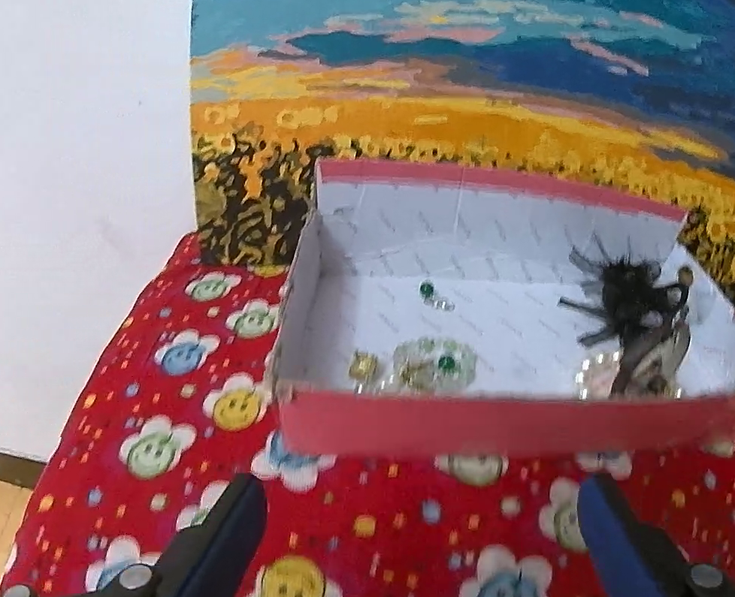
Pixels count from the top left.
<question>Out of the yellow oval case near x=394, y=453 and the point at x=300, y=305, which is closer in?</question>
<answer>No yellow oval case visible</answer>
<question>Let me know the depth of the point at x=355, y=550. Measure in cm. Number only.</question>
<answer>16.8</answer>
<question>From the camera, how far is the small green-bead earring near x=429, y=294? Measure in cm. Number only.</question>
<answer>31.3</answer>
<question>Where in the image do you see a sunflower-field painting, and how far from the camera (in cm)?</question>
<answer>x=500, y=73, 27.7 centimeters</answer>
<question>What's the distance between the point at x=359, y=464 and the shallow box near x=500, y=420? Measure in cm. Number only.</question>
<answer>6.9</answer>
